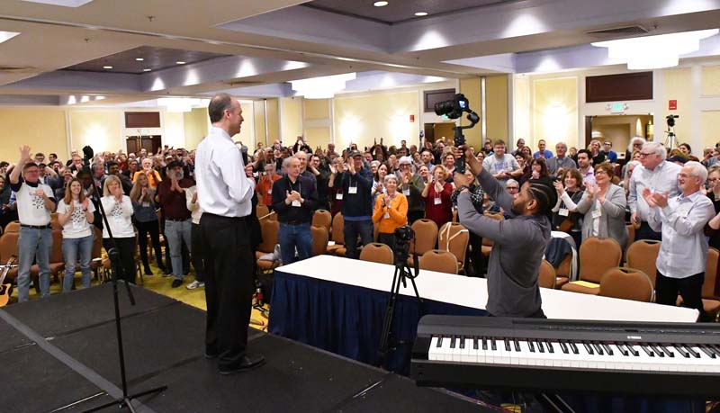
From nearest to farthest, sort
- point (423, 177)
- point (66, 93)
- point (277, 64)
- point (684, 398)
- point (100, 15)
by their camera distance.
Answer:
point (684, 398)
point (100, 15)
point (423, 177)
point (277, 64)
point (66, 93)

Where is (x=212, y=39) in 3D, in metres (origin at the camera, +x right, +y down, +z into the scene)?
(-1.88, -2.14, 7.15)

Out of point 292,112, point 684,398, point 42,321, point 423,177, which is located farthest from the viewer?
point 292,112

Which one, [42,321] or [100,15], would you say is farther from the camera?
[100,15]

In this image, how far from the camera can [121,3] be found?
5.16 metres

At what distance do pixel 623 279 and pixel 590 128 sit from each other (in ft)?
36.1

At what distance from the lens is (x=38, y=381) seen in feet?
9.96

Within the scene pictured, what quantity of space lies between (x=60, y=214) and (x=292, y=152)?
19.2 feet

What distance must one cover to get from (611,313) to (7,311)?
435 cm

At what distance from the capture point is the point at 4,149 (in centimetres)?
1780

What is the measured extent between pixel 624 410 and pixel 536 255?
0.89 metres

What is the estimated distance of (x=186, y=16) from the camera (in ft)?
19.1

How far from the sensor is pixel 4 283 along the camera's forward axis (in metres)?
6.00

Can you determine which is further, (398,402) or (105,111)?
(105,111)

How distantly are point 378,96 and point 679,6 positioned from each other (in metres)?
11.4

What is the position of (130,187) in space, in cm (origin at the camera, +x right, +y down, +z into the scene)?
(-328, -27, 799)

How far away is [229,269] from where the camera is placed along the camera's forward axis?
2.95 metres

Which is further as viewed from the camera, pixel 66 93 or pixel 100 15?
pixel 66 93

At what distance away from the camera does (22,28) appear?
5.94 m

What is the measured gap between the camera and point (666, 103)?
1244 cm

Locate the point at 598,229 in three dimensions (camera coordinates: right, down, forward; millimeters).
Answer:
(2228, 218, 5223)

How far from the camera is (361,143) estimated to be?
58.6 ft

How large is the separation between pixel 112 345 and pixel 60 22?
153 inches
